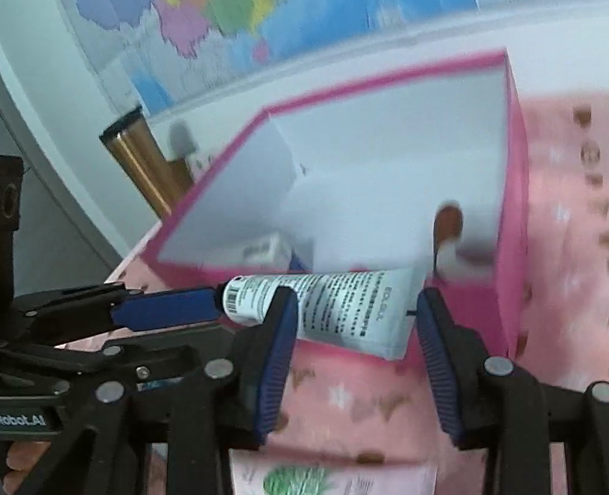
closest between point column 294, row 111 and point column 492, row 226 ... Point column 492, row 226.
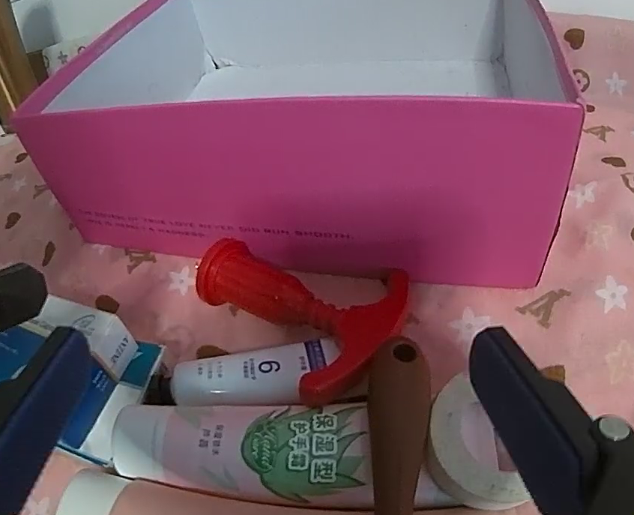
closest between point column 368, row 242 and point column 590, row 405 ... Point column 590, row 405.
